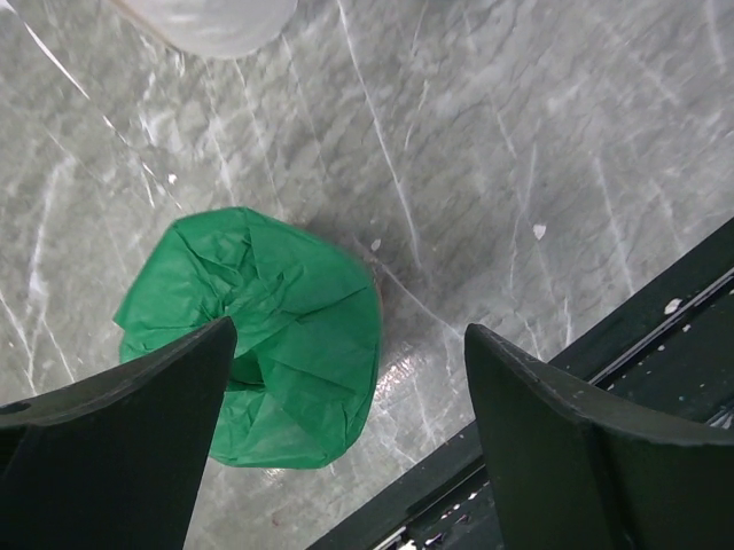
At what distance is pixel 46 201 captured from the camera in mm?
302

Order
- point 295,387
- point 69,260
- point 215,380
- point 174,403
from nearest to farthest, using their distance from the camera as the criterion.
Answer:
point 174,403, point 215,380, point 295,387, point 69,260

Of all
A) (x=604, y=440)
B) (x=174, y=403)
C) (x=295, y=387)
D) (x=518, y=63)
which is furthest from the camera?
(x=518, y=63)

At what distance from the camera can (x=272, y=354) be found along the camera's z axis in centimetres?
18.6

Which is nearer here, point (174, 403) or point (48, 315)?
point (174, 403)

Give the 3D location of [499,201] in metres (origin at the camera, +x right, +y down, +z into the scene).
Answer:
(0.087, -0.050, 0.291)

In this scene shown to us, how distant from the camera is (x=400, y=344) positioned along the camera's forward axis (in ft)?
0.989

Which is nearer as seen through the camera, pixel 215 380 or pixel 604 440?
pixel 604 440

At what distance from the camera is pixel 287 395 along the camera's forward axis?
0.606 ft

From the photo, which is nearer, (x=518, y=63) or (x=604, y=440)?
(x=604, y=440)

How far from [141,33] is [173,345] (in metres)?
0.268

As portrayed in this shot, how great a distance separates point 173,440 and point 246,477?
9.31 inches

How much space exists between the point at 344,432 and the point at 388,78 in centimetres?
21.8

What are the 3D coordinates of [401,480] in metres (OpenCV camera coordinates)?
(0.026, 0.142, 0.313)

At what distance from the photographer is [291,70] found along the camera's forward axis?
0.949ft

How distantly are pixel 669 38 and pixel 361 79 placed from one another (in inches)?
7.67

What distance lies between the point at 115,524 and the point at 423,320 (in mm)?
235

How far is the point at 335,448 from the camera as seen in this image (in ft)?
0.621

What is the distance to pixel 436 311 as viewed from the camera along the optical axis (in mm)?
299

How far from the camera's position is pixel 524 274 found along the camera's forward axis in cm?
29.5

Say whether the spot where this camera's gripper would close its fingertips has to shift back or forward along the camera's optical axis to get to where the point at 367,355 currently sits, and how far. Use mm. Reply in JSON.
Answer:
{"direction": "forward", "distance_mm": 38}

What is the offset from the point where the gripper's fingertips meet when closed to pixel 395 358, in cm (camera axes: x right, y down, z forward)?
(2.6, 3.6, 15.3)

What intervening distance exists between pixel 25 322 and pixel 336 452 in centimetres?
25.8

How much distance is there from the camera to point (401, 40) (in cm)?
28.5

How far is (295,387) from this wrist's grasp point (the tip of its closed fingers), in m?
0.050

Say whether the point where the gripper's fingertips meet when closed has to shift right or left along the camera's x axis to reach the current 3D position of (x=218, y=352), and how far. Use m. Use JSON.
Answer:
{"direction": "left", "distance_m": 0.038}

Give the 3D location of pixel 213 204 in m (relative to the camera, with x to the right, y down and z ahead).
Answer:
(-0.101, -0.049, 0.298)
